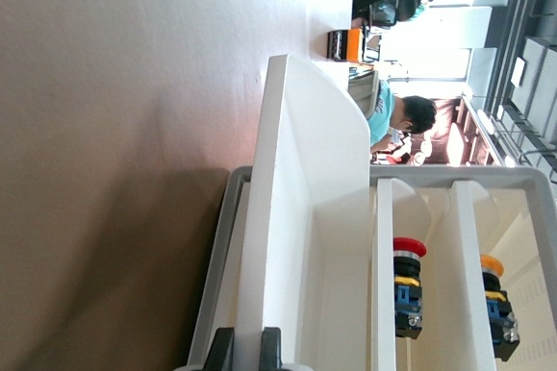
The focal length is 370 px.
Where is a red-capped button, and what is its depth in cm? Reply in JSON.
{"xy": [409, 286], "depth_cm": 29.6}
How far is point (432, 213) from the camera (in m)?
0.359
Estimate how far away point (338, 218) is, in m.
0.355
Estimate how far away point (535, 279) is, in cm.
29.5
